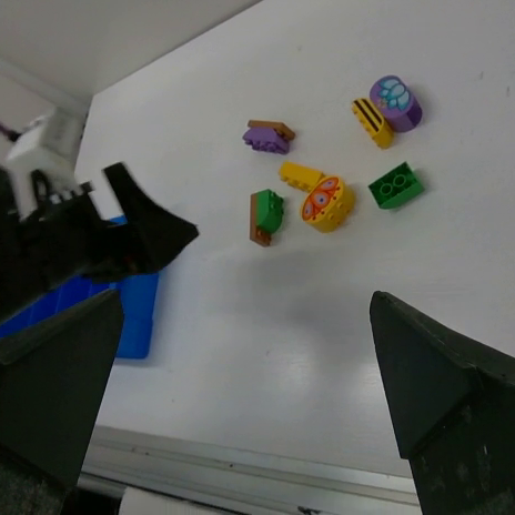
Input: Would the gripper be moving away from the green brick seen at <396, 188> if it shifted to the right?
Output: no
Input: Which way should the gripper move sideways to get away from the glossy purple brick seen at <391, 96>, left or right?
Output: left
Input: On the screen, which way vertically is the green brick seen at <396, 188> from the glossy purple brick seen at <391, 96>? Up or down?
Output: down
